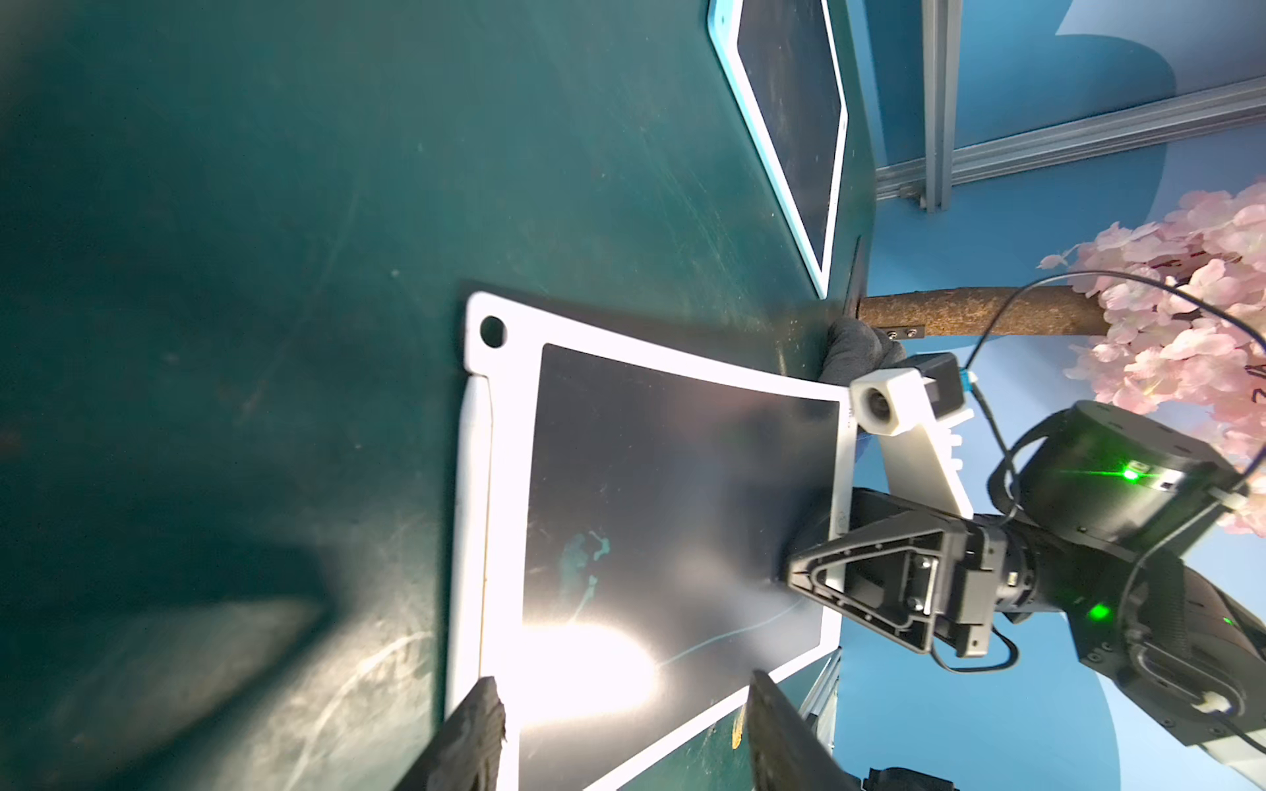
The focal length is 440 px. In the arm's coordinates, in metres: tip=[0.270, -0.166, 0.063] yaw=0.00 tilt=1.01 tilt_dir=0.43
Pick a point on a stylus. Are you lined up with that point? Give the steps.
Stylus: pixel (473, 478)
Going straight down, the gripper lands at: (484, 615)
Gap right in the picture ≈ -0.001 m
Gap up in the picture ≈ 0.036 m
Picture right, in the arm's axes = (cos(yaw), sin(yaw)) = (cos(0.00), sin(0.00)) = (1.000, 0.000)
Picture up, in the arm's axes = (-sin(yaw), cos(yaw)) = (0.000, 1.000)
Move = gap right × picture right + gap up × picture up = -0.001 × (1.000, 0.000) + 0.036 × (0.000, 1.000) = (-0.001, 0.036) m
New position = tip + move = (0.270, -0.166) + (-0.001, 0.036) = (0.269, -0.130) m
Length of the move = √((-0.001)² + 0.036²) = 0.036 m
Lined up (within 0.02 m)? 0.036 ≥ 0.02, so no
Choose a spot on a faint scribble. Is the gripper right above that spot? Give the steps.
Faint scribble: pixel (719, 637)
Going straight down, the gripper lands at: (484, 615)
Gap right in the picture ≈ 0.126 m
Gap up in the picture ≈ -0.060 m
Picture right, in the arm's axes = (cos(yaw), sin(yaw)) = (cos(0.00), sin(0.00)) = (1.000, 0.000)
Picture up, in the arm's axes = (-sin(yaw), cos(yaw)) = (0.000, 1.000)
Move = gap right × picture right + gap up × picture up = 0.126 × (1.000, 0.000) + (-0.060) × (0.000, 1.000) = (0.126, -0.060) m
New position = tip + move = (0.270, -0.166) + (0.126, -0.060) = (0.396, -0.226) m
Length of the move = √(0.126² + (-0.060)²) = 0.140 m
Lined up (within 0.02 m)? 0.140 ≥ 0.02, so no
